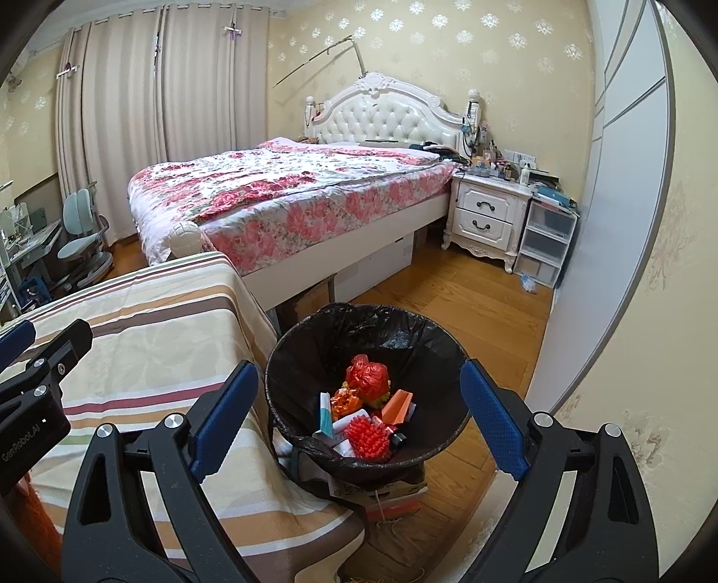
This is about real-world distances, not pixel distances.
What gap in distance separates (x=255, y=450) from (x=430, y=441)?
0.658 feet

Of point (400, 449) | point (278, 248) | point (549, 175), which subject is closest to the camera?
point (400, 449)

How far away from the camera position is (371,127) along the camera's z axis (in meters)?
2.18

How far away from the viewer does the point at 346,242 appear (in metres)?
1.12

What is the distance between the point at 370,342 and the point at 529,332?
1.12 m

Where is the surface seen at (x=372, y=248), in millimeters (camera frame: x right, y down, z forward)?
(59, -192, 1287)

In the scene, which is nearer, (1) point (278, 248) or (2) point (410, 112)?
(1) point (278, 248)

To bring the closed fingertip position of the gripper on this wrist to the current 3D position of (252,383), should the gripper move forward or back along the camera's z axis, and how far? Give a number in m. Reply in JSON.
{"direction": "back", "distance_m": 0.026}

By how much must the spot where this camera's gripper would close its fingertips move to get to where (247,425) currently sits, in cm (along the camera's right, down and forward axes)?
(-9.7, 7.8, 7.1)

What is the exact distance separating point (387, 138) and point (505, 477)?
7.894ft

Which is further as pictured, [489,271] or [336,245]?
[489,271]

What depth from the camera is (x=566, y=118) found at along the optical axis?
48.29 inches

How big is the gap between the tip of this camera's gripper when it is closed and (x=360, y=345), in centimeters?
30.8

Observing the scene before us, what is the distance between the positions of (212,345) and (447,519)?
754mm

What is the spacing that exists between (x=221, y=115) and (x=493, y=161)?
8.970 feet

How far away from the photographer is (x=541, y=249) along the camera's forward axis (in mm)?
1469

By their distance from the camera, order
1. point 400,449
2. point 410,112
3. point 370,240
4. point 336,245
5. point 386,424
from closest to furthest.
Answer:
point 400,449
point 386,424
point 336,245
point 370,240
point 410,112

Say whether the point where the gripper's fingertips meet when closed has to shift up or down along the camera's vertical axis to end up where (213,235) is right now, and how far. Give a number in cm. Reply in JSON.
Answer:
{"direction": "up", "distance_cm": 18.2}

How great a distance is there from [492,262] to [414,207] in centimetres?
74.7

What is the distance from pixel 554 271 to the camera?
4.765 feet

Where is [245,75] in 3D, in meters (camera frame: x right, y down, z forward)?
(-1.307, -2.443, 2.239)

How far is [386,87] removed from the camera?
190.6 cm

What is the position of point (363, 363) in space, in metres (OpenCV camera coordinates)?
(0.005, 0.110, 0.400)

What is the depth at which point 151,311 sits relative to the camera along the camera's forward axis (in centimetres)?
30.5

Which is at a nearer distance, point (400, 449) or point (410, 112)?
point (400, 449)

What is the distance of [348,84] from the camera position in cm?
218.9

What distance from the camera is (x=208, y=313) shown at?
312mm
